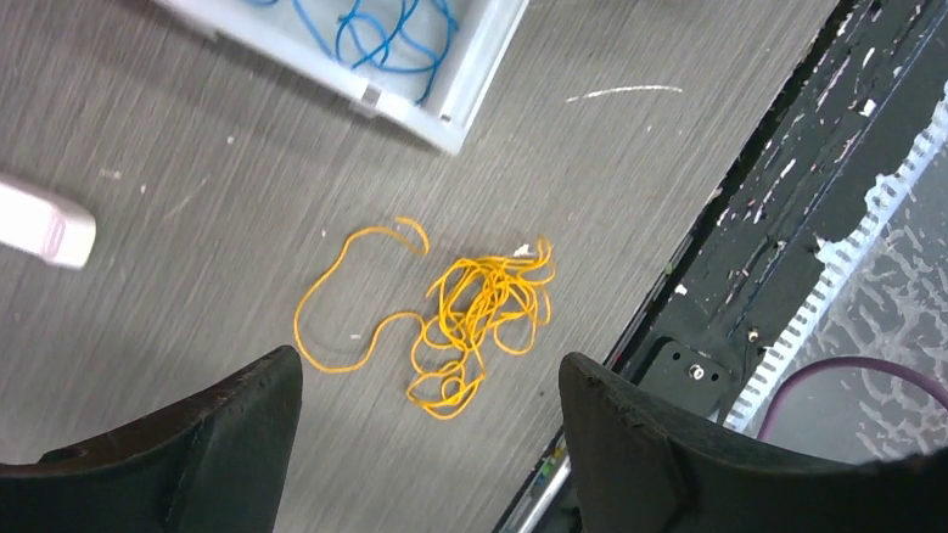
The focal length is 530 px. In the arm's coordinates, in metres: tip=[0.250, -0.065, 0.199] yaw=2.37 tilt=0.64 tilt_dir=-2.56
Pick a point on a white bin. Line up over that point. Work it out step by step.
White bin: at (267, 29)
Spot straight below the gripper: (384, 251)
Offset right in the image ≈ -0.051 m
Offset up in the image ≈ 0.107 m
Image right, in the arm's axes = (cos(yaw), sin(yaw)) = (cos(2.37), sin(2.37)) = (-0.717, 0.697)
Image up, in the arm's axes = (-sin(yaw), cos(yaw)) = (-0.697, -0.717)
Move = offset right × image right + offset up × image up = -0.051 × (-0.717, 0.697) + 0.107 × (-0.697, -0.717) = (-0.038, -0.112) m
Goal = tip + move = (0.250, -0.065) + (-0.038, -0.112) = (0.212, -0.177) m
Length of the move = √((-0.038)² + (-0.112)²) = 0.118 m
Lined up already (within 0.02 m)? 0.118 ≥ 0.02, so no
